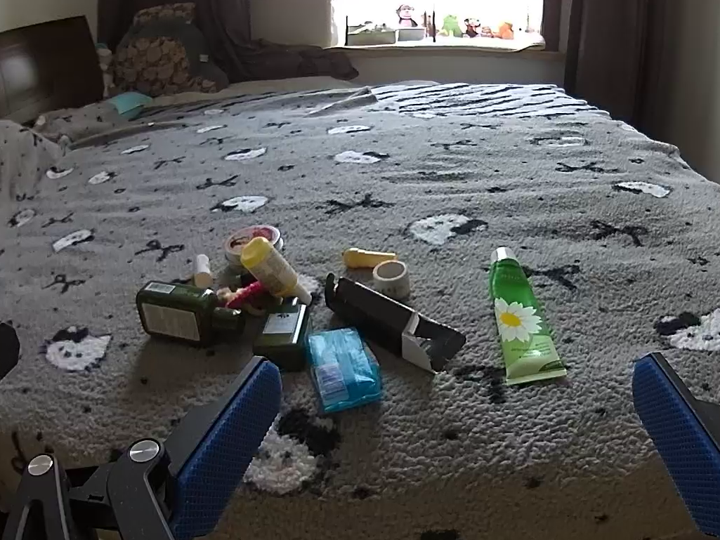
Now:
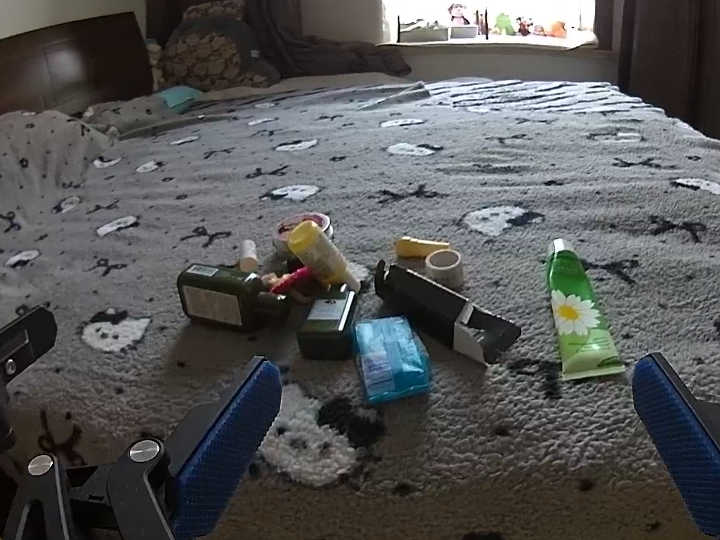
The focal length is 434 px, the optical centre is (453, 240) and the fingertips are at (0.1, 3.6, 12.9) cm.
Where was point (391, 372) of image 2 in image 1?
[344, 382]
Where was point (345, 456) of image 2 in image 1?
[306, 464]
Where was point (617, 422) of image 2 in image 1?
[559, 423]
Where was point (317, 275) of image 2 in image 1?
[270, 289]
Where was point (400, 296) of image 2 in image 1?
[349, 308]
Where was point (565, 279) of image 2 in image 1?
[507, 286]
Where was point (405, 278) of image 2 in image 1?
[353, 290]
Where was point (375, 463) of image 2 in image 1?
[334, 469]
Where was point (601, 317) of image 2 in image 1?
[543, 322]
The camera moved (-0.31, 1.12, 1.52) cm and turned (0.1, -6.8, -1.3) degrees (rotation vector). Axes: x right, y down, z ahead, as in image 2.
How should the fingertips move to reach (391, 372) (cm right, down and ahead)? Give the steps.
In image 1: (344, 382)
Lens distortion: small
Without the rotation = (344, 382) rotated by (-0.1, 6.8, 1.3) degrees = (394, 378)
Parallax in y = 378 - 372 = 6 px, too small to triangulate
Depth by eye ≈ 27.7 cm
Right of the camera ≈ -4.1 cm
Down from the camera ≈ 8.8 cm
From the fingertips = (right, down, depth) - fingertips = (-4.1, 8.8, 27.7) - (0.1, 3.6, 12.9) = (-4.2, 5.2, 14.8) cm
Between the fingers? no
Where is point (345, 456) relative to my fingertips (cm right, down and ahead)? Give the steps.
In image 1: (306, 464)
Lens distortion: too large to triangulate
Depth by eye ≈ 24.2 cm
Right of the camera ≈ -6.7 cm
Down from the camera ≈ 13.6 cm
From the fingertips = (right, down, depth) - fingertips = (-6.7, 13.6, 24.2) - (0.1, 3.6, 12.9) = (-6.8, 10.0, 11.3) cm
Between the fingers? no
